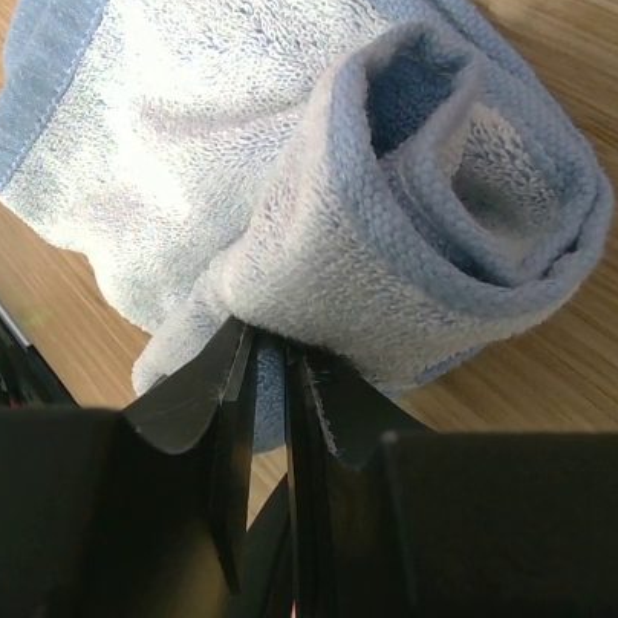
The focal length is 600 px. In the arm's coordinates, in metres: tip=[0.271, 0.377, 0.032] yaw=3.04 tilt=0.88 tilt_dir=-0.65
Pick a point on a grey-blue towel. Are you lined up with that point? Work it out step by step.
Grey-blue towel: at (173, 113)
Where the gripper would land, going straight down: (323, 294)
Gap right in the picture ≈ -0.049 m
Gap up in the picture ≈ 0.041 m
Picture right, in the arm's axes = (cos(yaw), sin(yaw)) = (cos(3.04), sin(3.04)) = (-0.995, 0.101)
Picture up, in the arm's axes = (-sin(yaw), cos(yaw)) = (-0.101, -0.995)
Move = gap right × picture right + gap up × picture up = -0.049 × (-0.995, 0.101) + 0.041 × (-0.101, -0.995) = (0.045, -0.046) m
New position = tip + move = (0.271, 0.377) + (0.045, -0.046) = (0.316, 0.331) m
Length of the move = √(0.045² + (-0.046)²) = 0.064 m
Lined up (within 0.02 m)? 0.064 ≥ 0.02, so no
